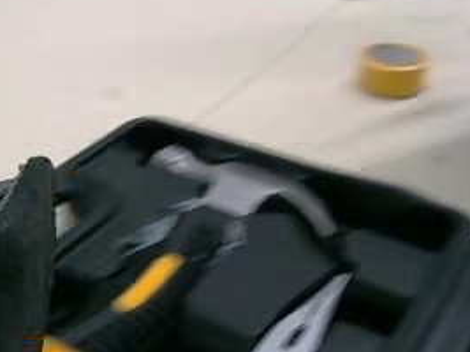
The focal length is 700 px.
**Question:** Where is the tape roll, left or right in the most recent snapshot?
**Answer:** right

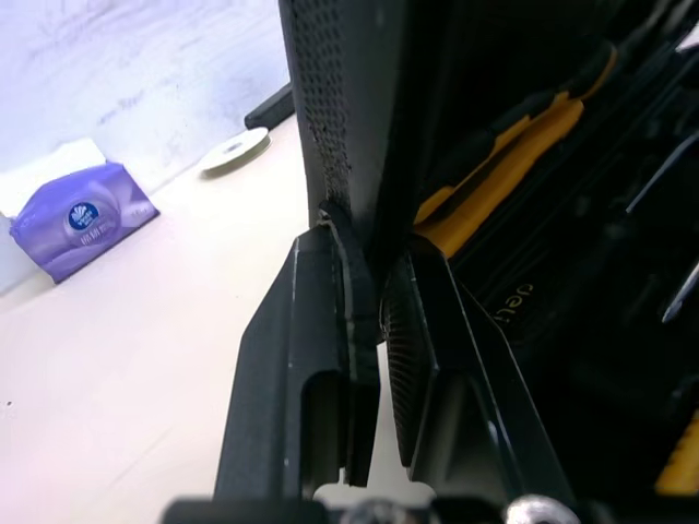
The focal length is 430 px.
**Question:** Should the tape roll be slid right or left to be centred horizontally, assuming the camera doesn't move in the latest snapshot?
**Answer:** right

